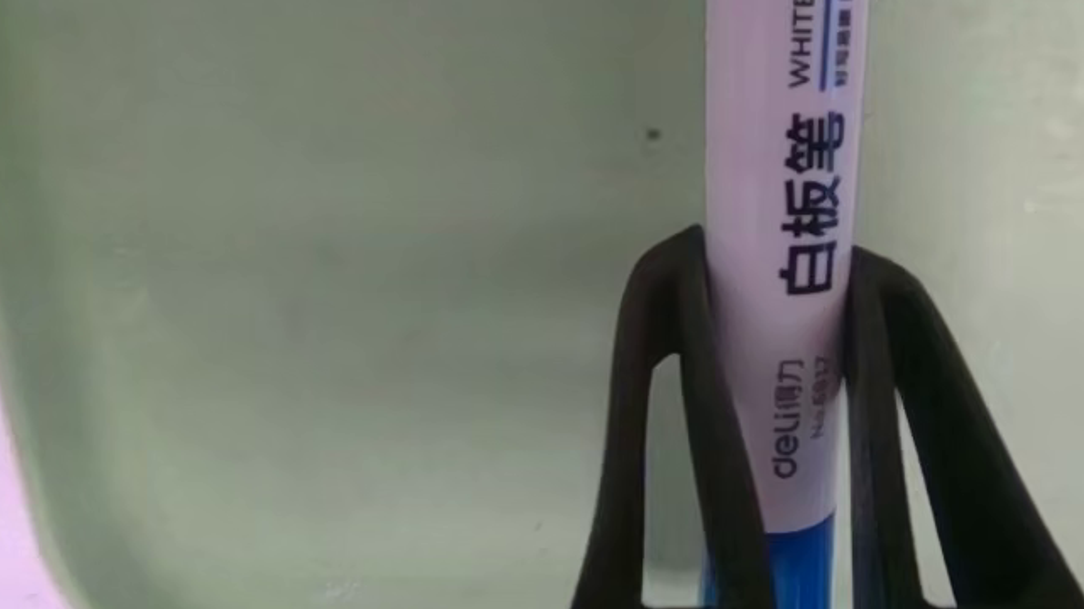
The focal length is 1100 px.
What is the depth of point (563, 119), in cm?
14.5
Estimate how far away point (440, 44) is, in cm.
14.2
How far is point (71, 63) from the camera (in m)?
0.144
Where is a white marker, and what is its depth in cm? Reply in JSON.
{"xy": [783, 32], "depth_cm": 11.4}
